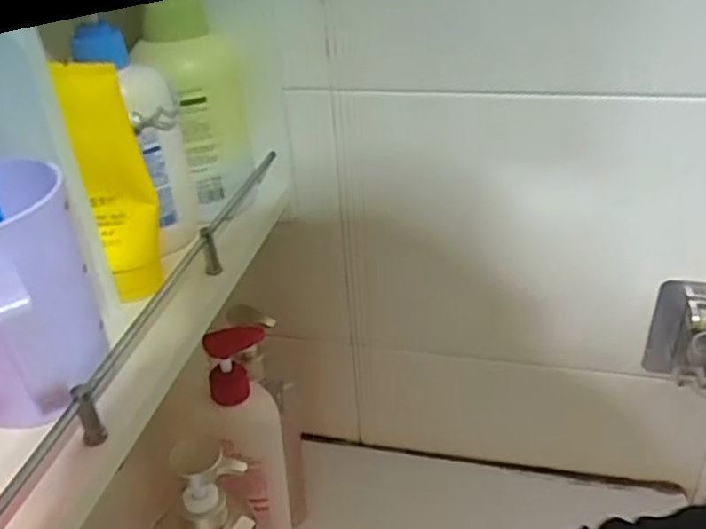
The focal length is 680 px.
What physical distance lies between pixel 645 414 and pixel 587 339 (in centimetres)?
8.7

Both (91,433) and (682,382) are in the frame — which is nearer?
(91,433)

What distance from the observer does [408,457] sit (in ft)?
2.366

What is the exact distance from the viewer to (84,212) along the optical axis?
389 millimetres

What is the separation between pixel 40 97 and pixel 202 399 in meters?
0.272

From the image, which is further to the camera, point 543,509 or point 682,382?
point 543,509

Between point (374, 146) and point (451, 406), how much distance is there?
0.884 ft

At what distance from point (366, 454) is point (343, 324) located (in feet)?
0.541

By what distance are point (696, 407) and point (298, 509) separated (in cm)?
39.4

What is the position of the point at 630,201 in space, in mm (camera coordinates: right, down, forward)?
(224, -51, 545)

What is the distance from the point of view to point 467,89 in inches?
19.43

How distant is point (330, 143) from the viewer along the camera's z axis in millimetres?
580

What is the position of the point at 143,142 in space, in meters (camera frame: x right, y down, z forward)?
(-0.133, -0.078, 0.431)

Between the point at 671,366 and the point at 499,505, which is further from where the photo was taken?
the point at 499,505

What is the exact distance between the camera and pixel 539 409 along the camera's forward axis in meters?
0.652

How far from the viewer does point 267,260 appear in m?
0.632

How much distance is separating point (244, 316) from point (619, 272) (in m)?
0.325

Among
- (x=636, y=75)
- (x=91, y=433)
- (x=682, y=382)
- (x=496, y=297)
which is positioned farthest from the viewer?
(x=496, y=297)

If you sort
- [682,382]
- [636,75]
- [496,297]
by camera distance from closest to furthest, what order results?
[636,75] < [682,382] < [496,297]

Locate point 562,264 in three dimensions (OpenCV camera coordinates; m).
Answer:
(0.184, 0.000, 0.594)

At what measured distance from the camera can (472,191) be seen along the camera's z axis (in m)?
0.542

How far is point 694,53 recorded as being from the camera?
1.596ft

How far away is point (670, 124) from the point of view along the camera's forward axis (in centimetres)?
49.8
